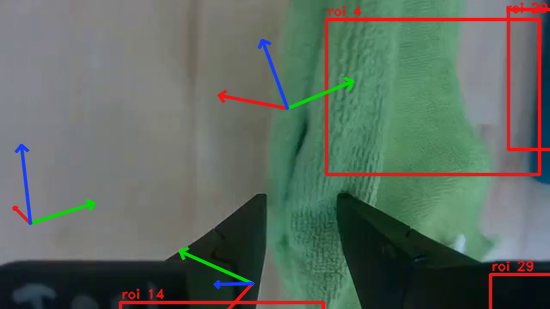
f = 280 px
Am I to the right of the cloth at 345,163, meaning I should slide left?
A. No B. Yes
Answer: A
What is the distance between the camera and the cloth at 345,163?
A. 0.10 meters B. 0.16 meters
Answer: A
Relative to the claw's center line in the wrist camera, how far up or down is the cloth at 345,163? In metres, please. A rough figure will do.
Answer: Up 0.02 meters
